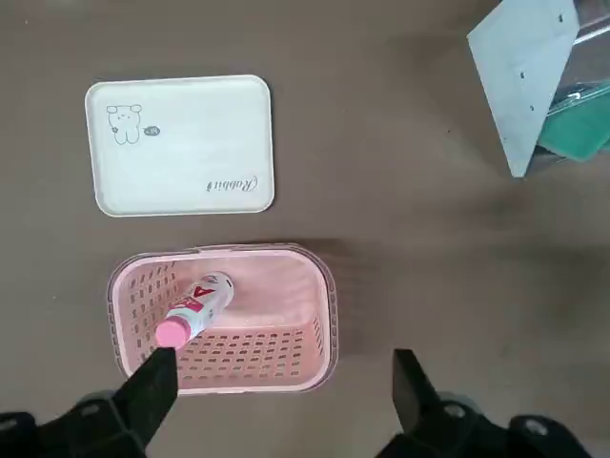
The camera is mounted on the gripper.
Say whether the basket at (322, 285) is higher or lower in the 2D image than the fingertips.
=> Higher.
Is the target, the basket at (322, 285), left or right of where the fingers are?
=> Right.
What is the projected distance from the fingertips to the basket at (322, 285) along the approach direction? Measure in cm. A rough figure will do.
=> 30 centimeters.
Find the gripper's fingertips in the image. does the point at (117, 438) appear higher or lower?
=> Lower.
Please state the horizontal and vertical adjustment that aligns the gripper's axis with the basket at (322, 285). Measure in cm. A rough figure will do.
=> Right by 2 centimeters; down by 5 centimeters.
